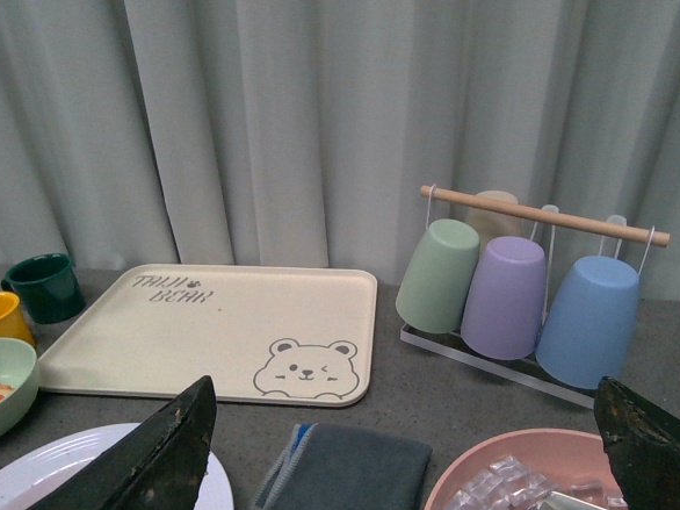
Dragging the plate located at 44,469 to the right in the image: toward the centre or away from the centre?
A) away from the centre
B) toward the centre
B
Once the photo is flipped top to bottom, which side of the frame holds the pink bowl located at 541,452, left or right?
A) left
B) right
B
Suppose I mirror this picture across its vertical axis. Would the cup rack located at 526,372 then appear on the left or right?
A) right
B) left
B
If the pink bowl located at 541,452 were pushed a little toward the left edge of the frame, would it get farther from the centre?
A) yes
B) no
B
